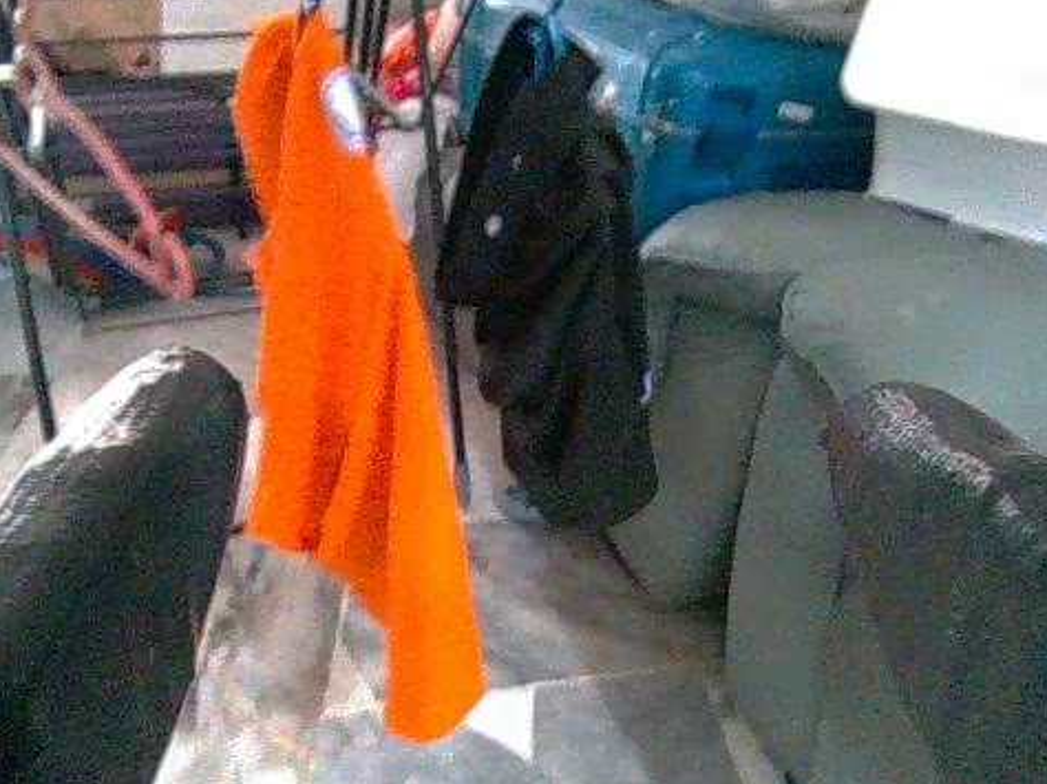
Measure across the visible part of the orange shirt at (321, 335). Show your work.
Physical size ≈ 53.0 cm
Endpoints: (267, 20), (390, 731)
Size in the image = sqrt((390 - 267)^2 + (731 - 20)^2) = 722 px
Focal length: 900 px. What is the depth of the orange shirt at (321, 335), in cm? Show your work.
Depth = focal length * physical size / size in the image = 900 * 53.0 / 722 = 66.1 cm
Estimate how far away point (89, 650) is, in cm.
6.4
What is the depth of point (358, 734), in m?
0.95
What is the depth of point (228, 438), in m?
0.09
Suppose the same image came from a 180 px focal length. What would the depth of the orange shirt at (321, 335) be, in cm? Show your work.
Depth = focal length * physical size / size in the image = 180 * 53.0 / 722 = 13.2 cm
